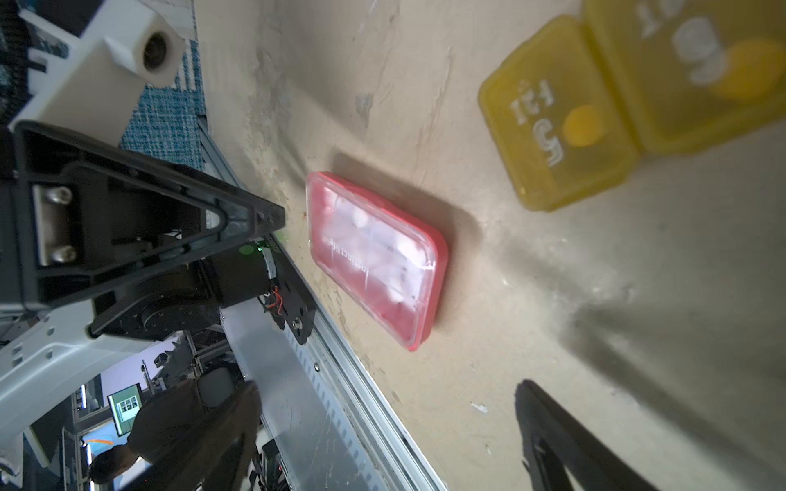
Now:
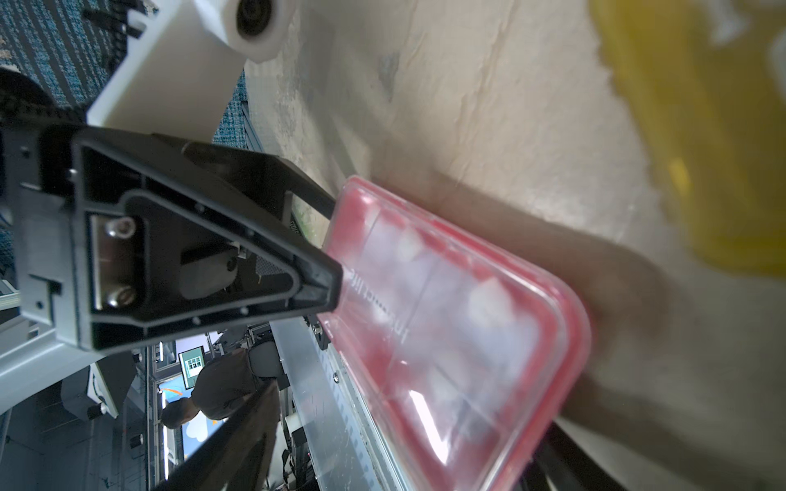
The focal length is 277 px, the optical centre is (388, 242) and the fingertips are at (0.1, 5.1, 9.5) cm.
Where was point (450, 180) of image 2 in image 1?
[413, 183]
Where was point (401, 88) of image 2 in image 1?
[375, 119]
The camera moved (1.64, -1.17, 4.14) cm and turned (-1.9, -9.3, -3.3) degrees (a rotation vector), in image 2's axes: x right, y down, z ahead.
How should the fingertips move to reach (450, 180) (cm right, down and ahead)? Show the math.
In image 1: (413, 183)
Lens distortion: small, but non-square pixels can throw off triangulation
Estimated depth ≈ 9.9 cm
Right of the camera = (x - centre x) × depth / focal length = (450 - 388) × 9.9 / 277 = 2.2 cm
Down from the camera = (y - centre y) × depth / focal length = (180 - 242) × 9.9 / 277 = -2.2 cm
From the fingertips = (right, down, depth) - fingertips = (2.2, -2.2, 9.9) - (0.1, 5.1, 9.5) = (2.1, -7.3, 0.4) cm
Between the fingers? no
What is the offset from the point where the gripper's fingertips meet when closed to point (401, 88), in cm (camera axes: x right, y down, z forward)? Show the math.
In image 1: (375, 119)
Lens distortion: small
Without the rotation = (375, 119) rotated by (1.9, 9.3, 3.3) degrees = (428, 108)
Shift in x = 428 - 401 = 27 px
Pixels from centre = 428 - 388 = 40 px
Depth = (focal length × move right - pixels from centre × move ahead) / shift = (277 × 1.64 - 40 × 4.14) / 27 = (454.28 - 165.6) / 27 = 288.68 / 27 = 10.7 cm
Right of the camera ≈ 0.5 cm
Down from the camera ≈ -5.6 cm
From the fingertips = (right, down, depth) - fingertips = (0.5, -5.6, 10.7) - (0.1, 5.1, 9.5) = (0.4, -10.7, 1.2) cm
Between the fingers? no
